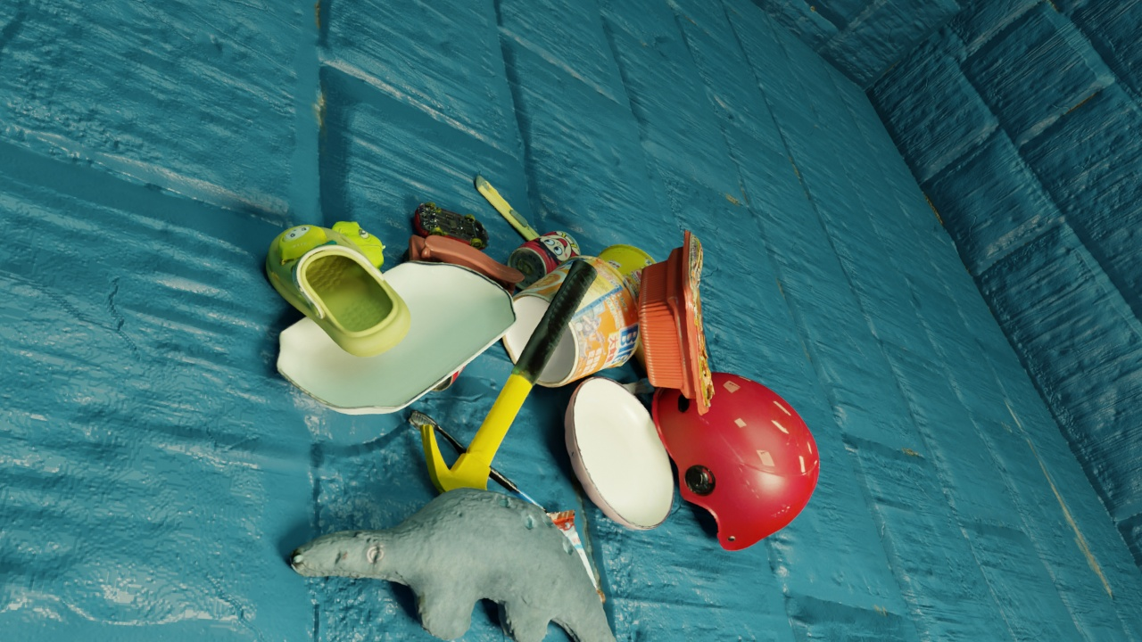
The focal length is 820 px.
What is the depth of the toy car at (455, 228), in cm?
104.5
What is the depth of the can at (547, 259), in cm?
110.7
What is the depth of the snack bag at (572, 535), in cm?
87.1
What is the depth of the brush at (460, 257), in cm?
98.4
